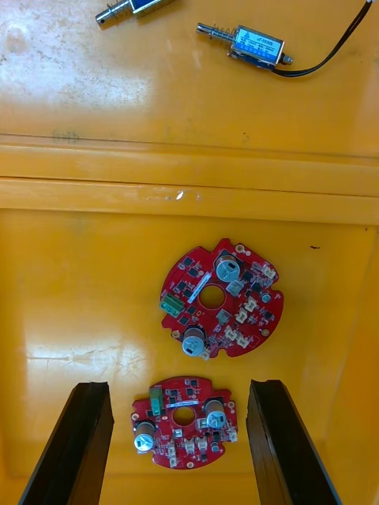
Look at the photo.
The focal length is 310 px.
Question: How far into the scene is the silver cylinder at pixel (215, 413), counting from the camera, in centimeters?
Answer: I'd estimate 25.3 centimeters.

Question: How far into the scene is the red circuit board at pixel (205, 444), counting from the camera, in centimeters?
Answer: I'd estimate 27.2 centimeters.

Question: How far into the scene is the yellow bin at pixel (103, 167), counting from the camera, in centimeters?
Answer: I'd estimate 15.0 centimeters.

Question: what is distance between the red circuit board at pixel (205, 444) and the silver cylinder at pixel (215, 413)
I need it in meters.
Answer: I'd say 0.044 meters.

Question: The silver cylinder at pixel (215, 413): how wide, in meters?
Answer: Around 0.015 meters, I'd say.

